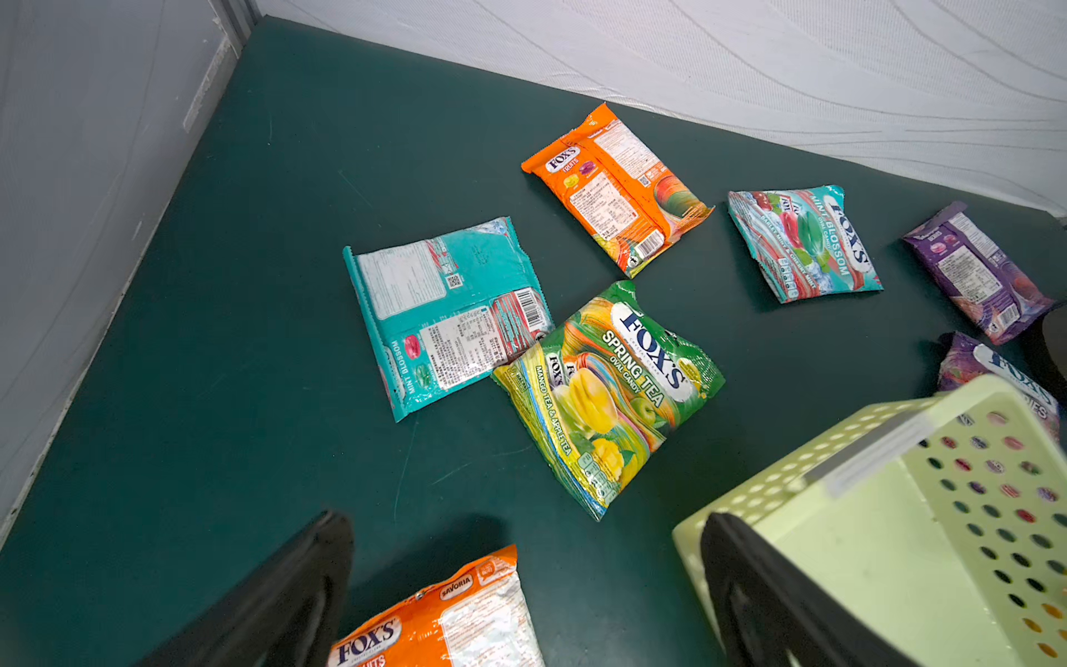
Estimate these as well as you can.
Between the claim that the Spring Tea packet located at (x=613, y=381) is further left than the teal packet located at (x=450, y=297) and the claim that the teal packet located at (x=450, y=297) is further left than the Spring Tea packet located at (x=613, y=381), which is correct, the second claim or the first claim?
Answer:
the second claim
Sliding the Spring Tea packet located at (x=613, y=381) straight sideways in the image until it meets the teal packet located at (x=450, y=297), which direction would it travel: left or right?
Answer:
left
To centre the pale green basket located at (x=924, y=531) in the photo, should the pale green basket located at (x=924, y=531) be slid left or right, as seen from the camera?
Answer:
left
